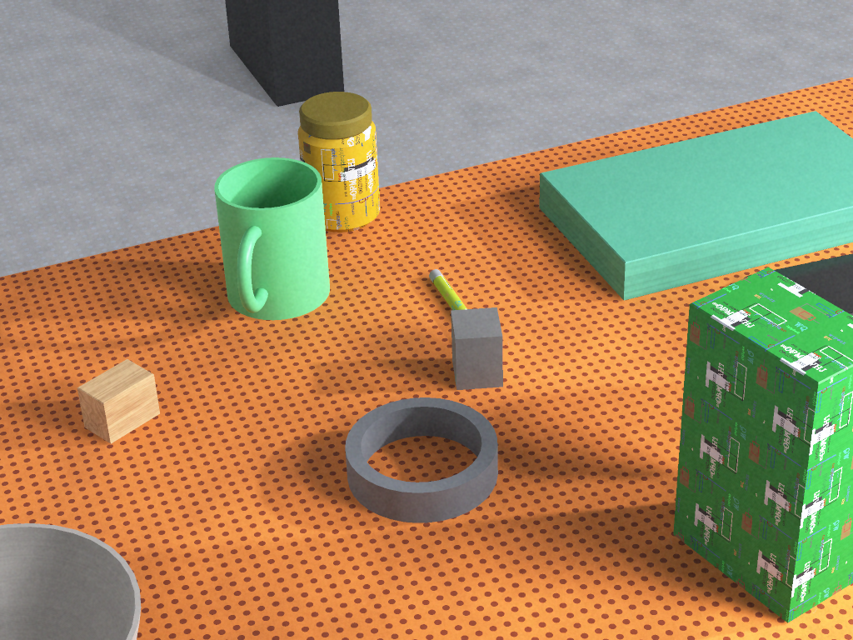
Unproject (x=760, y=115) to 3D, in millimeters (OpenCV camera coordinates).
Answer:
(292, -179, 1425)

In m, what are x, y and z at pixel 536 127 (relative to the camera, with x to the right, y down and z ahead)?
(0.190, -0.334, 2.816)

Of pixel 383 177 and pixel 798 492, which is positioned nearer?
pixel 798 492

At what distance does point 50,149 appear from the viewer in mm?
2805

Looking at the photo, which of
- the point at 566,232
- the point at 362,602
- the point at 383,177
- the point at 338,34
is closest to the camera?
the point at 362,602

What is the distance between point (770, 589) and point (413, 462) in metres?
0.25

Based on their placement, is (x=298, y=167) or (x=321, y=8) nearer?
(x=298, y=167)

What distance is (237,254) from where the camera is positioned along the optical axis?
116.2 centimetres

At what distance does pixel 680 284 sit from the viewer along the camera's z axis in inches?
47.32

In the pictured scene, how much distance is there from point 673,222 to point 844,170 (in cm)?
16.0

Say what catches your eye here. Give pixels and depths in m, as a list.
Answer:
- box (769,441): 0.870 m
- block (477,348): 1.089 m

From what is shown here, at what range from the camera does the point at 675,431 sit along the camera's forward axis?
3.484 ft

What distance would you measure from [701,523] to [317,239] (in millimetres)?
370

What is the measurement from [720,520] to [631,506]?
82mm

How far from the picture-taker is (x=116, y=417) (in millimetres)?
1064

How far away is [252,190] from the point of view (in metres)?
1.20

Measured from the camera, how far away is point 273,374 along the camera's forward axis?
1129 mm

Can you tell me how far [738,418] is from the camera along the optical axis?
885 millimetres
